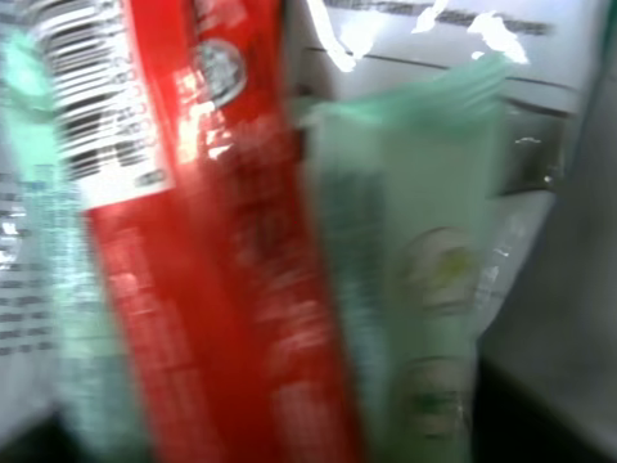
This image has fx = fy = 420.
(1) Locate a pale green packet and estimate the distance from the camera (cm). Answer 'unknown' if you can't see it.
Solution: column 415, row 257, 6.9 centimeters
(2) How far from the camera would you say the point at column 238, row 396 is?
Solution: 6.3 centimeters.
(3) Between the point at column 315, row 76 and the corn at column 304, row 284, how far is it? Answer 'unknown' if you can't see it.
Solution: unknown
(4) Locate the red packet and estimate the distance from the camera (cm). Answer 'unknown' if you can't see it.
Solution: column 210, row 257, 6.2 centimeters
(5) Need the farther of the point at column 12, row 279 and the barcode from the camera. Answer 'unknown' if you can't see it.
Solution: The point at column 12, row 279.
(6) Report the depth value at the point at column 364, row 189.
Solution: 6.7 centimeters.
